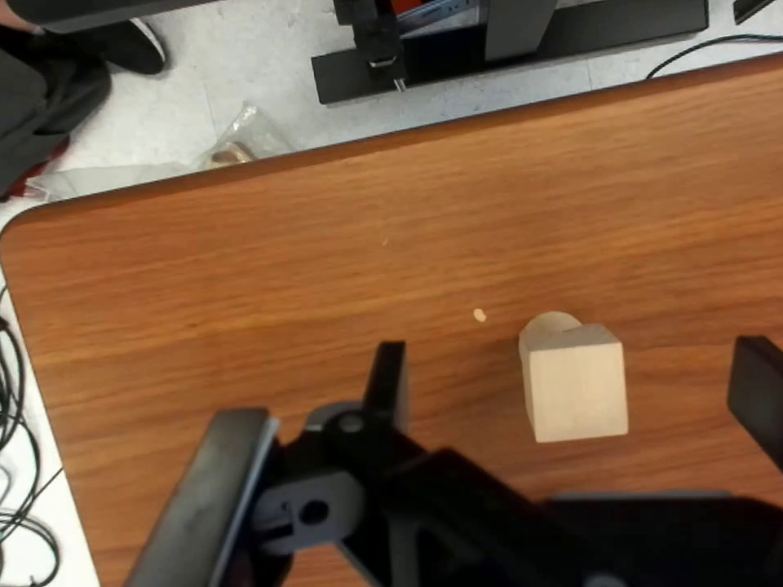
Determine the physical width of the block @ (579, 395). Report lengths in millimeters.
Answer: roughly 36 millimeters
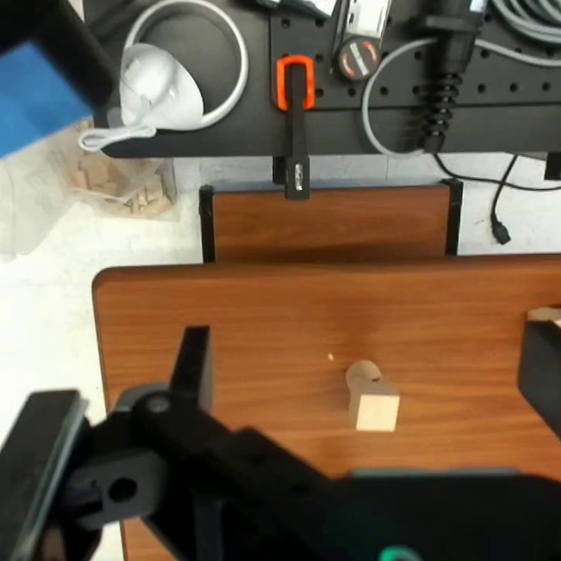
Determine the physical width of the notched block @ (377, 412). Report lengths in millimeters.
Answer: roughly 40 millimeters
